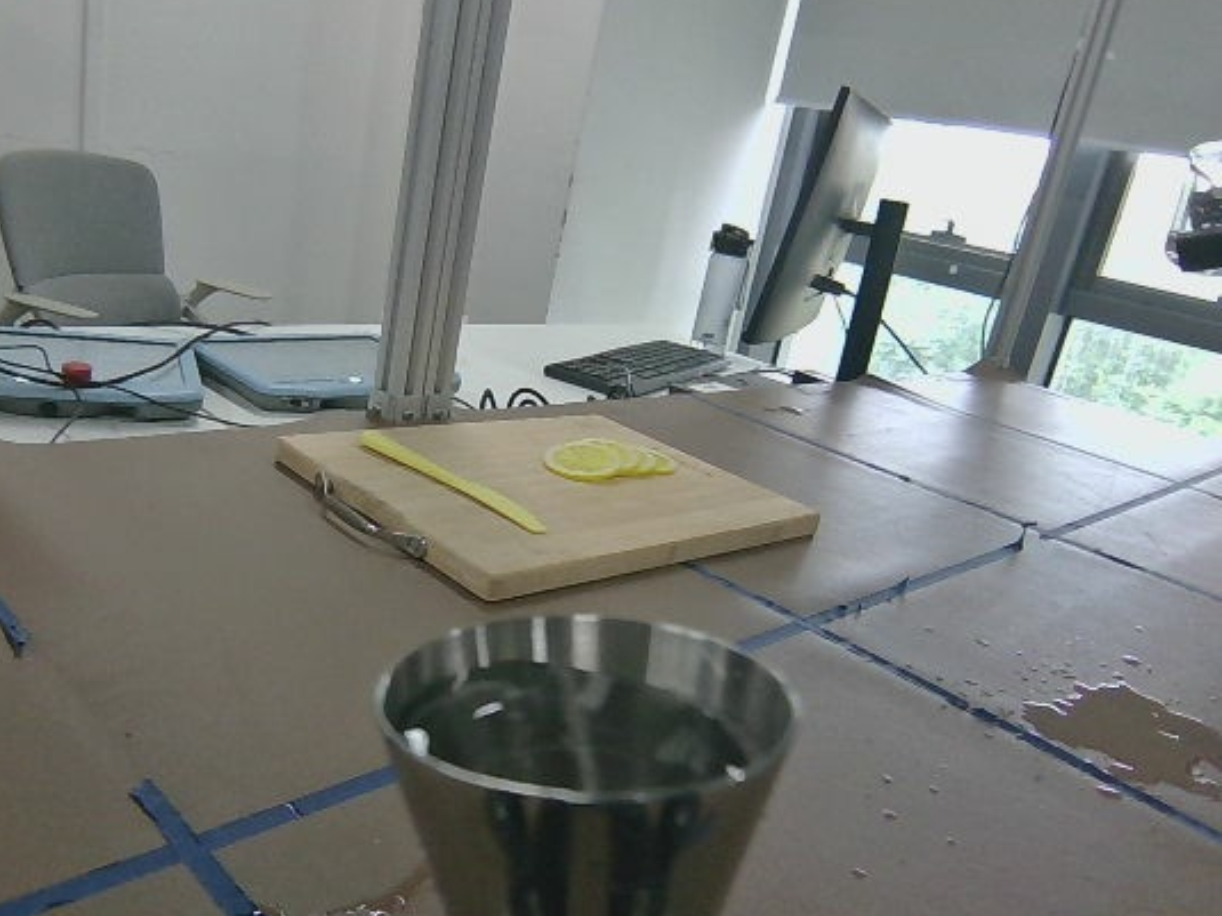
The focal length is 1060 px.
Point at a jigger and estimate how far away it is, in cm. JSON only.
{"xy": [581, 809], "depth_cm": 16.3}
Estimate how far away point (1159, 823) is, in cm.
49.4
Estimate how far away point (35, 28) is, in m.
2.34
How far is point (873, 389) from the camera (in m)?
1.38
